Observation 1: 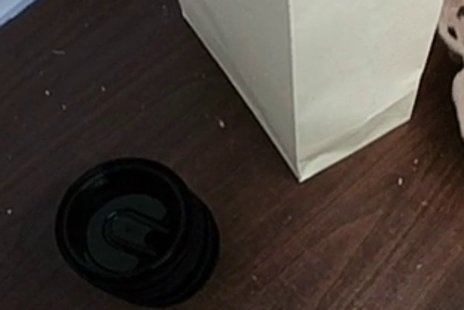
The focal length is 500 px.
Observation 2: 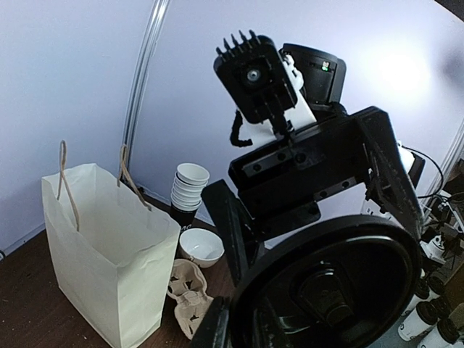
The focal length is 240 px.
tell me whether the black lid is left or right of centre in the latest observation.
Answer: right
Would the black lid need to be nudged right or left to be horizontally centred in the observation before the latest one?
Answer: right
